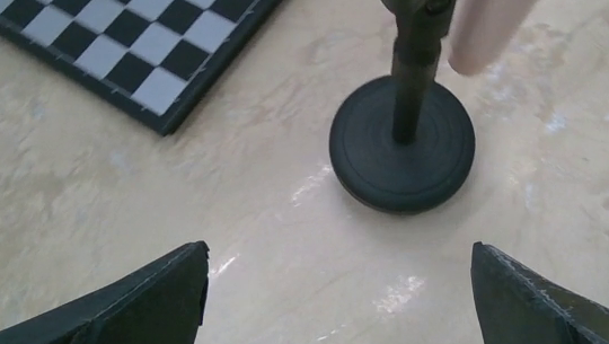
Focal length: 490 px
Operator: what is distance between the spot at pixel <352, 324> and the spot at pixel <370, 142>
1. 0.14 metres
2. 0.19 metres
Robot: 1
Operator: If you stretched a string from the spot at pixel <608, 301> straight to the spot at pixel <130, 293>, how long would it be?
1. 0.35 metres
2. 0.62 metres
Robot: 1
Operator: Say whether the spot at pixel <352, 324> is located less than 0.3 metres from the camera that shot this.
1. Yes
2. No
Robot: 2
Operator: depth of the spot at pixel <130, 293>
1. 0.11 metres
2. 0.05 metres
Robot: 1
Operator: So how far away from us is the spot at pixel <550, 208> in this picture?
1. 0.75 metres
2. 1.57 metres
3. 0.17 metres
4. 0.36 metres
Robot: 4
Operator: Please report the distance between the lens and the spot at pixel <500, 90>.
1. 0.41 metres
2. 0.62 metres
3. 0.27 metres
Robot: 1
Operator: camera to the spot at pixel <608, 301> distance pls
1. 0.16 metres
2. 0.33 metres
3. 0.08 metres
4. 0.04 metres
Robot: 2
